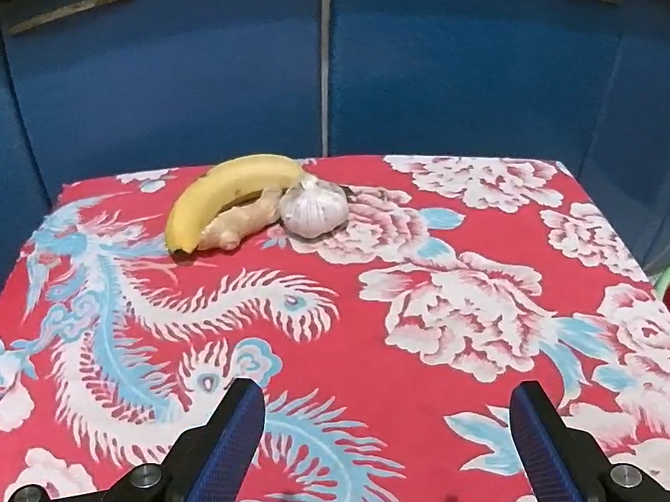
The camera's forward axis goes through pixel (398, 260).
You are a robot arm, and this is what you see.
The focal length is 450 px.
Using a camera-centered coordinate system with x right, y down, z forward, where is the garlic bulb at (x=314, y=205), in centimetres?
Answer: [-5.7, -5.0, 33.0]
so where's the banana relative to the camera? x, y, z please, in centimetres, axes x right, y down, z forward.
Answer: [-13.1, -7.9, 36.3]
